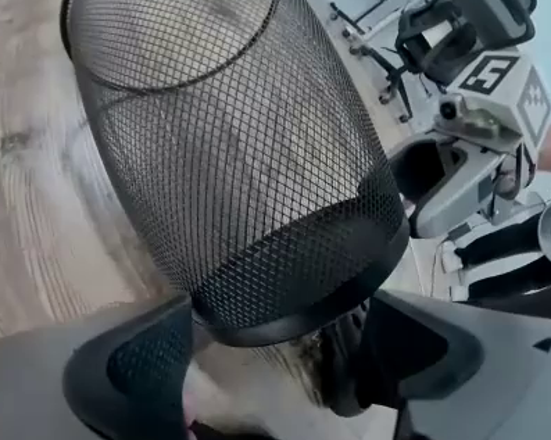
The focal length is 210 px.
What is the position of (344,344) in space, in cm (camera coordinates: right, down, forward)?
(10.0, 18.8, 28.4)

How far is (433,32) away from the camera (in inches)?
25.76

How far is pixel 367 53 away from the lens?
1.027 m

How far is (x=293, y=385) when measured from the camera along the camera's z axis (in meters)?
0.270

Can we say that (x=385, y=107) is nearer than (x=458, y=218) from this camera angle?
No

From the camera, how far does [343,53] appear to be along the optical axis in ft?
3.023

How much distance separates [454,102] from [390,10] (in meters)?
1.787

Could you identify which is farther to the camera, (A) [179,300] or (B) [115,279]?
(B) [115,279]

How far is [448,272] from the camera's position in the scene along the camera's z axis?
1.006 meters

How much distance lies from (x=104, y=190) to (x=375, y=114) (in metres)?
1.102

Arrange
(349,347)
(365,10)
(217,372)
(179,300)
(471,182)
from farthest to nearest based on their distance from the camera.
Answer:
(365,10), (349,347), (217,372), (471,182), (179,300)

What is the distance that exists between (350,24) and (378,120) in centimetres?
104.2

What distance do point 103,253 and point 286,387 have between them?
28.6 cm

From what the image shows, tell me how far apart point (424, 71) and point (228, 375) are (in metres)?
1.435

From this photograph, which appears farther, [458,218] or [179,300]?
[458,218]

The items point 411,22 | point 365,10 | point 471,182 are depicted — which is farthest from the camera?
point 365,10

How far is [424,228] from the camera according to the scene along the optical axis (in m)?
0.120

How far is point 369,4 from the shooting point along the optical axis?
1.046 m

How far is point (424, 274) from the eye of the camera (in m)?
0.718

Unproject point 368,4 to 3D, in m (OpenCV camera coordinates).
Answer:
(0.728, -1.687, 1.060)

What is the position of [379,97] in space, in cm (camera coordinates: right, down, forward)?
(63.0, -72.9, 104.9)

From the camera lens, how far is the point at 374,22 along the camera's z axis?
3.640 ft

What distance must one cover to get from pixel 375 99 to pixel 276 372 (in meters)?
1.276
